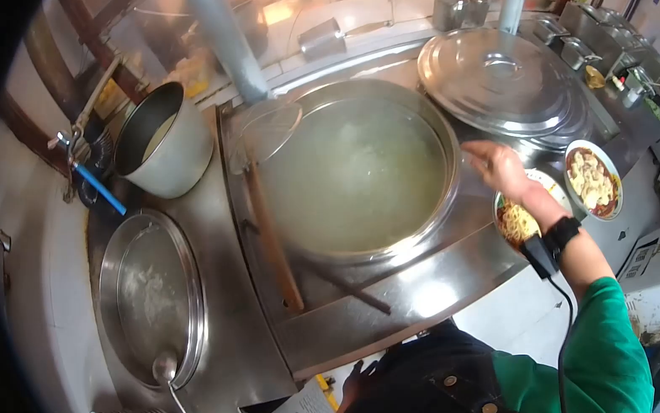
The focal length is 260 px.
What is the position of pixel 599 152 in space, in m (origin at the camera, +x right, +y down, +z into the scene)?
(0.715, -0.149, 0.398)

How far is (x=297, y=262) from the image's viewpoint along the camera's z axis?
0.58 meters

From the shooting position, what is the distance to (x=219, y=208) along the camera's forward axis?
0.61 metres

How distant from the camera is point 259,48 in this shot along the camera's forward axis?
0.85m

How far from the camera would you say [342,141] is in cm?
77.3

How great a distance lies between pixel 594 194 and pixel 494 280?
0.34 meters

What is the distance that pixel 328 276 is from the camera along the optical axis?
554 mm

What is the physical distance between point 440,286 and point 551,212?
0.889 ft

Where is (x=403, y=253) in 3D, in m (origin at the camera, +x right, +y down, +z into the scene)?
(0.159, 0.103, 0.547)

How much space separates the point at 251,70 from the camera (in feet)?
2.01

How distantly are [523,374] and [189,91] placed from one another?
117.9cm

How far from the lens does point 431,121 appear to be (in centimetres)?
65.0

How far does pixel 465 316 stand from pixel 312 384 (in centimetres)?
84.3

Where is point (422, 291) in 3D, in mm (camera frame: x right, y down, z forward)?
(178, 170, 467)

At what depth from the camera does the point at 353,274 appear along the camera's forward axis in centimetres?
54.9

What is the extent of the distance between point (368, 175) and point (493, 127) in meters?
0.37

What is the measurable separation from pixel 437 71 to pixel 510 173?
1.516 feet

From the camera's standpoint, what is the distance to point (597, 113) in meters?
0.51
